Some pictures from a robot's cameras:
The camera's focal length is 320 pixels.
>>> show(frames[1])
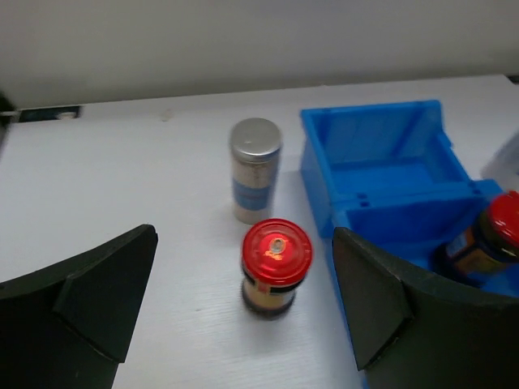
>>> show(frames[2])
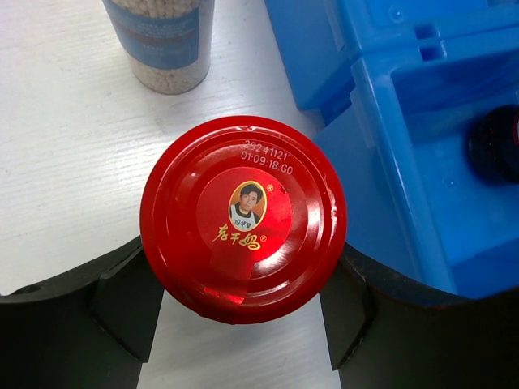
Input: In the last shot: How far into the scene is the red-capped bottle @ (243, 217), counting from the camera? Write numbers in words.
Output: ninety-seven millimetres
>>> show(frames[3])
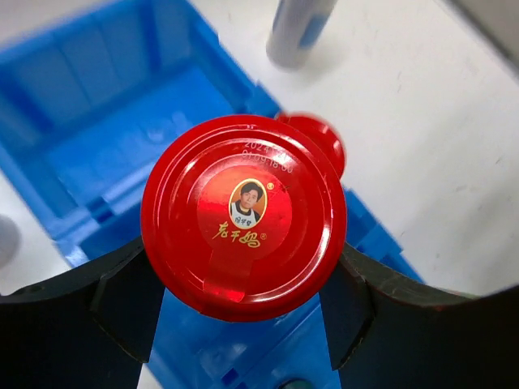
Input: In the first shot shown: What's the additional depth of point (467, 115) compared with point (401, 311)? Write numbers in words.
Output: five hundred twenty-three millimetres
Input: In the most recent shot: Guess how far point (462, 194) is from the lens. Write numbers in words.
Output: four hundred twenty-five millimetres
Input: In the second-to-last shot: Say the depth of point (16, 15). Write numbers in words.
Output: two hundred nineteen millimetres
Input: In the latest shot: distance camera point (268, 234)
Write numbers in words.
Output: ninety-five millimetres
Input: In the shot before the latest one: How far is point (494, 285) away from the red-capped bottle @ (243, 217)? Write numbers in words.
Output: two hundred five millimetres
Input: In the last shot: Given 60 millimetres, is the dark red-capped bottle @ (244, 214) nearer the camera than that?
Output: no
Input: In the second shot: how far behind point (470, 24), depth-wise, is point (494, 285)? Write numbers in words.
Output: fifty-nine millimetres
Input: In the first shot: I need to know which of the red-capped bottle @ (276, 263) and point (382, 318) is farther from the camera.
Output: the red-capped bottle @ (276, 263)
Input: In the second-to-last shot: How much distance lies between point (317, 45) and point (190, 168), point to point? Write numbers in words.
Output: one hundred thirty-five millimetres
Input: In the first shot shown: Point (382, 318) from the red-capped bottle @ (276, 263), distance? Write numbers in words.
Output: one hundred ninety-four millimetres
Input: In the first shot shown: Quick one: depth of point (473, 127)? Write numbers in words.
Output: five hundred eighty-two millimetres
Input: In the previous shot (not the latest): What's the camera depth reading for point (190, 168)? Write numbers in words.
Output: ninety-eight millimetres
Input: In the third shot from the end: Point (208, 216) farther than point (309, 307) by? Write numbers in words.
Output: sixty-seven millimetres
